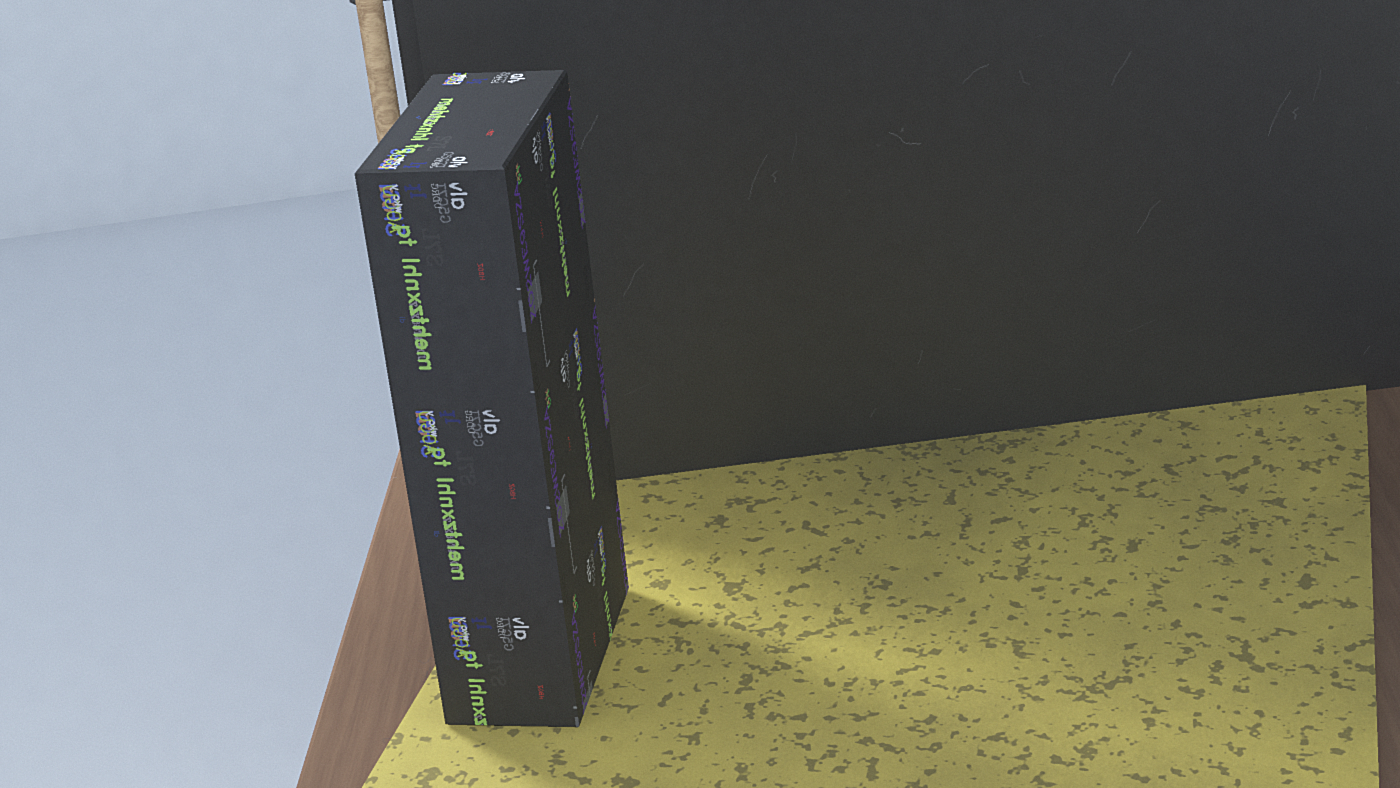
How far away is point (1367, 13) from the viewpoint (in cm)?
79.2

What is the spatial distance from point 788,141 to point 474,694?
22.0 cm

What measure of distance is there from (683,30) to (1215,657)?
26.5cm

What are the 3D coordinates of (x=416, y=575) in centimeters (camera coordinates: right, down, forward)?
(-9.7, 6.2, 79.6)

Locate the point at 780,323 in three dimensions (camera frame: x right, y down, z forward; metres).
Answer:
(0.028, -0.025, 0.819)

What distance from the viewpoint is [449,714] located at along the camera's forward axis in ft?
2.313

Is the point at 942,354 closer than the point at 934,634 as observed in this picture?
No

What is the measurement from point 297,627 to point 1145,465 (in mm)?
1899

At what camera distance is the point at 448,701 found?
70.3 centimetres

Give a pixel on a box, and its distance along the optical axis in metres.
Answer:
[498,392], 0.652 metres

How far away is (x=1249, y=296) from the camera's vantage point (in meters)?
0.833

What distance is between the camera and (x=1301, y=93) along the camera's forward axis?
802 millimetres

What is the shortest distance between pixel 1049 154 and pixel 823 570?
0.165m

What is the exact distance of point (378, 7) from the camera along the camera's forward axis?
2395 millimetres

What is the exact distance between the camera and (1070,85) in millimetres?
792

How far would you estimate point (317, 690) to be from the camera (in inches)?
97.60

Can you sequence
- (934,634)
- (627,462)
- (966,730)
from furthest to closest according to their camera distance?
(627,462) > (934,634) > (966,730)

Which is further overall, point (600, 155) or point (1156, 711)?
point (600, 155)
